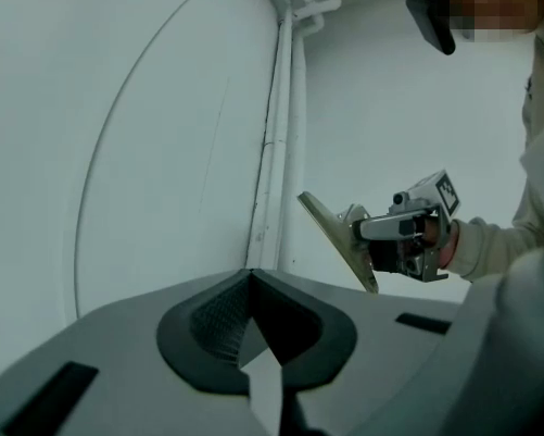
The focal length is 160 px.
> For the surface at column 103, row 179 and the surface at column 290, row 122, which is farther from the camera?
The surface at column 290, row 122.
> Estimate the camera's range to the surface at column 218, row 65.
39.3 cm or so.
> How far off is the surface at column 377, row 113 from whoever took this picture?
I'd estimate 80.7 cm.
